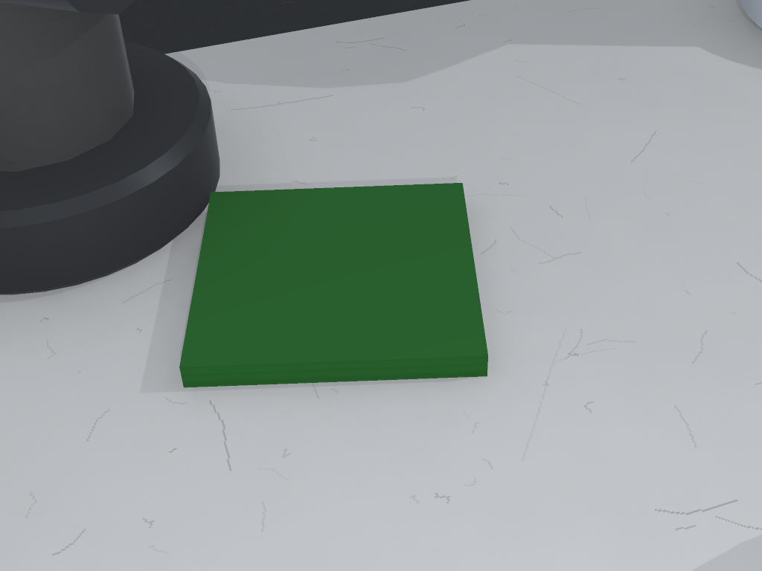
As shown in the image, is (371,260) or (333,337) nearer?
(333,337)

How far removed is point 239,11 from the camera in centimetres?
207.5

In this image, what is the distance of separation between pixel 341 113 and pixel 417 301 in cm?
14.0

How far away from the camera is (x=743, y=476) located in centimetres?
29.3

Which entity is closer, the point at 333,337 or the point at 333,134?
the point at 333,337

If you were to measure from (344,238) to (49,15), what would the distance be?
121 millimetres

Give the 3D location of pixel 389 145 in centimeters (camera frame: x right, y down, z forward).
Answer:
(0.4, -5.8, 43.2)

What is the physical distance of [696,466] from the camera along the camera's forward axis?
296mm

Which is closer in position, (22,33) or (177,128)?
(22,33)

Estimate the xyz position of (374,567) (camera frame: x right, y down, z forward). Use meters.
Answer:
(-0.002, 0.074, 0.273)

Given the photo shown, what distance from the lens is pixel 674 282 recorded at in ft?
1.176

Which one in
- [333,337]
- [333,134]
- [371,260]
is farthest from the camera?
[333,134]

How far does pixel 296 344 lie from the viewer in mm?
327

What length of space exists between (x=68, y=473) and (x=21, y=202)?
97 mm

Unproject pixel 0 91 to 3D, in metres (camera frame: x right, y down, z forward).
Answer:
(-0.124, -0.063, 0.341)

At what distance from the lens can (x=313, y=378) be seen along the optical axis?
325 millimetres

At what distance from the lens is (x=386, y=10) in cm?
205.8

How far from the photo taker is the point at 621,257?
370 mm

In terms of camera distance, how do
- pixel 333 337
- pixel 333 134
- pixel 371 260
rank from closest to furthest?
pixel 333 337 < pixel 371 260 < pixel 333 134

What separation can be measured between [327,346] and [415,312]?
0.104ft

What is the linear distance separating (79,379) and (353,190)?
12.3 centimetres

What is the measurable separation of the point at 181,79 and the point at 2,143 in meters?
0.081

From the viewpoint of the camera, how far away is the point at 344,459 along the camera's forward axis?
11.88 inches
